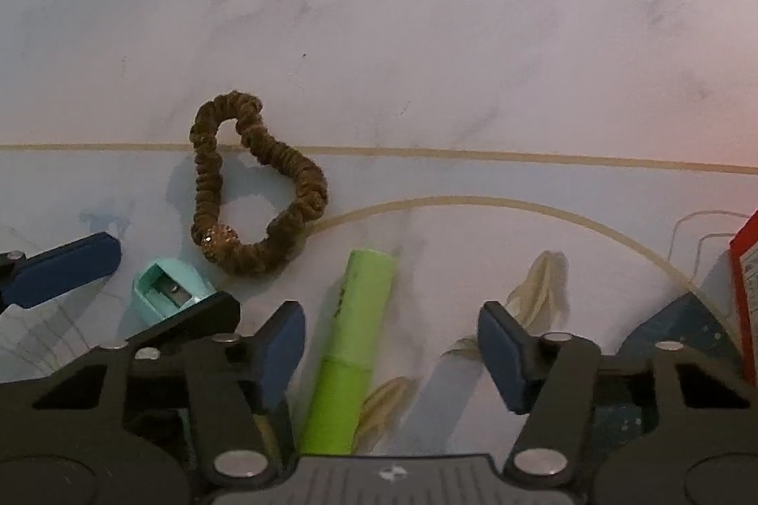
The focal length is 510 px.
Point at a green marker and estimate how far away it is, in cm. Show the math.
Pixel: (353, 351)
Edges: (325, 348), (373, 361)
Size in the image = √((373 - 325)² + (361 - 348)²) = 50 px
Physical size ≈ 1.6 cm
Distance from the camera = focal length × physical size / size in the image = 510 × 1.6 / 50 = 16.3 cm
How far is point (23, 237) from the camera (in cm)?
22.1
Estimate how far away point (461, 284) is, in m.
0.181
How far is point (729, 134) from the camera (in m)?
0.192
